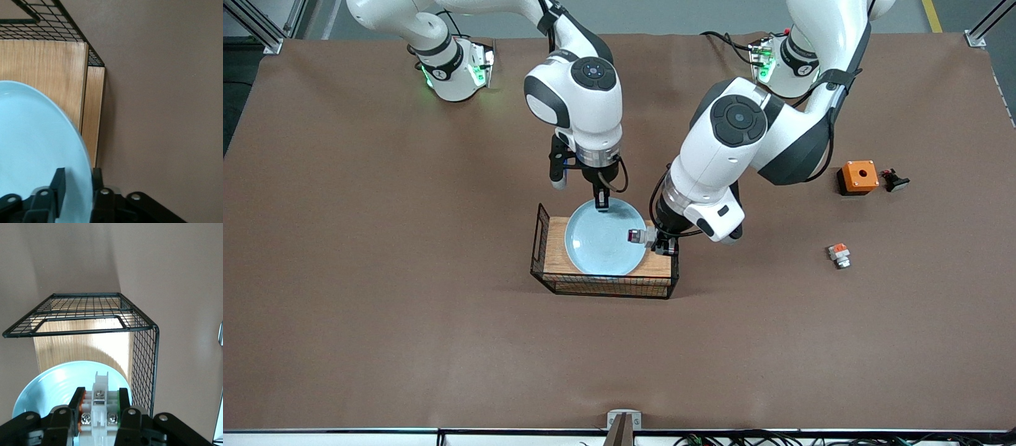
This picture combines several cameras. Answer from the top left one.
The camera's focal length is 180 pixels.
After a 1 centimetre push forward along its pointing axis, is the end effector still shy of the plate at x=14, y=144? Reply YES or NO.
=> YES
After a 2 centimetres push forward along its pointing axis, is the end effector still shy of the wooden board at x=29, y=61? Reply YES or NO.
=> YES
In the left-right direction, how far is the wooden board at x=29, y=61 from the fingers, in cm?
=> Around 5.5 centimetres left.
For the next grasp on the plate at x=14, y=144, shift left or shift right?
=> I'd say left.
